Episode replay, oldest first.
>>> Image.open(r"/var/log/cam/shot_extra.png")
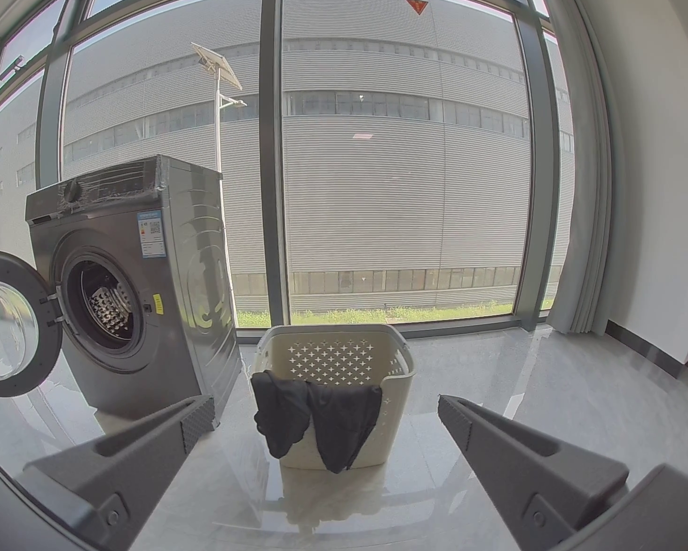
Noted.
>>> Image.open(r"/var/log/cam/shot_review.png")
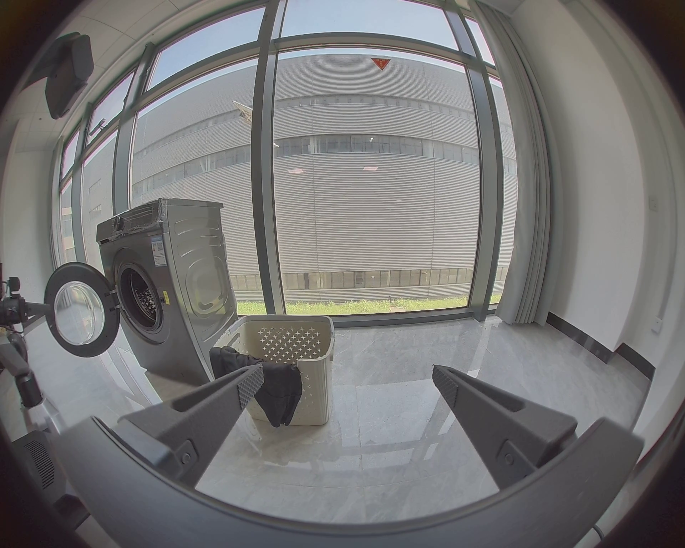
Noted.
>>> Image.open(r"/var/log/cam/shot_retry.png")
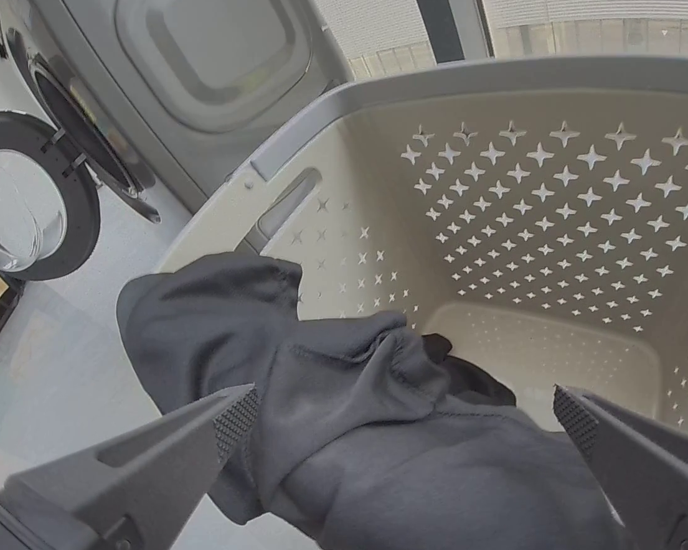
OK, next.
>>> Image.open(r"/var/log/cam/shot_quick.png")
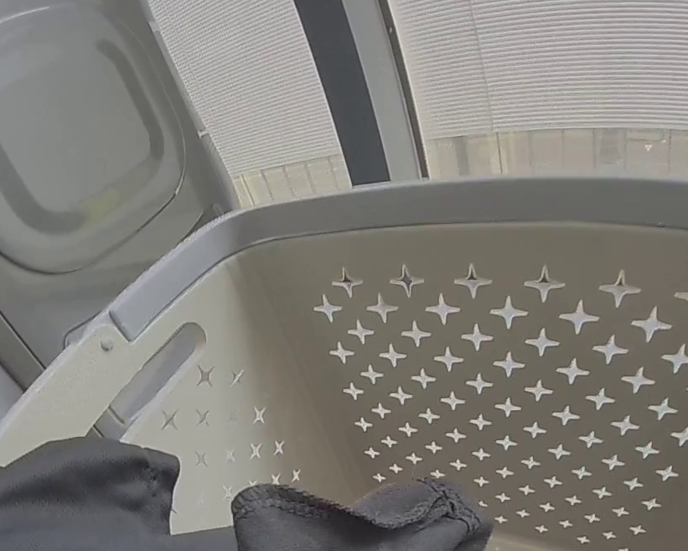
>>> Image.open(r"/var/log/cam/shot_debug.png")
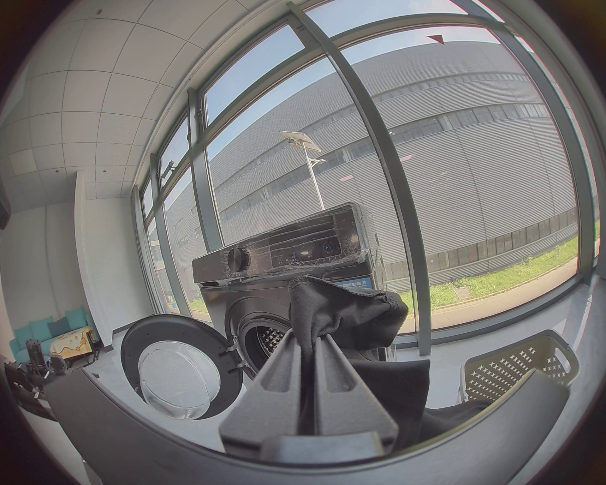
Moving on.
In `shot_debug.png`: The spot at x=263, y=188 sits 1137 mm from the camera.
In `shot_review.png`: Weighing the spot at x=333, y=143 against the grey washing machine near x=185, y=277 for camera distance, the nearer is the grey washing machine near x=185, y=277.
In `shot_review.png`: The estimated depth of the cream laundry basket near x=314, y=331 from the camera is 707 mm.
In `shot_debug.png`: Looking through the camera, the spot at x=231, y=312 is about 466 mm away.
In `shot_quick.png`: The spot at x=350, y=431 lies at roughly 364 mm from the camera.
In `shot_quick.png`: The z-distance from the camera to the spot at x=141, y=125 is 476 mm.
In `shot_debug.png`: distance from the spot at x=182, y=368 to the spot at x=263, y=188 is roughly 1105 mm
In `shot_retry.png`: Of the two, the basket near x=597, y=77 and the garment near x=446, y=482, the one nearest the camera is the garment.
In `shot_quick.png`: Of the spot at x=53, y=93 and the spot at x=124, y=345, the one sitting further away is the spot at x=53, y=93.
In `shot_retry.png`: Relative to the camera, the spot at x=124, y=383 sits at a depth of 776 mm.
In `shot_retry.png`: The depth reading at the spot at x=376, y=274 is 368 mm.
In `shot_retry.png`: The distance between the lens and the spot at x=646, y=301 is 248 mm.
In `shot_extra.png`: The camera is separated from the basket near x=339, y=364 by 751 mm.
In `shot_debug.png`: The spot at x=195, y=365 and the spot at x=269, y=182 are 1088 mm apart.
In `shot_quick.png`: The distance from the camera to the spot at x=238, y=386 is 296 mm.
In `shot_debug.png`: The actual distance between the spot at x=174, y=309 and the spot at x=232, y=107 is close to 3398 mm.
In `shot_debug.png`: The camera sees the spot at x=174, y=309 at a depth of 2514 mm.
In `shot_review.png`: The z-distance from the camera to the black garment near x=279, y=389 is 449 mm.
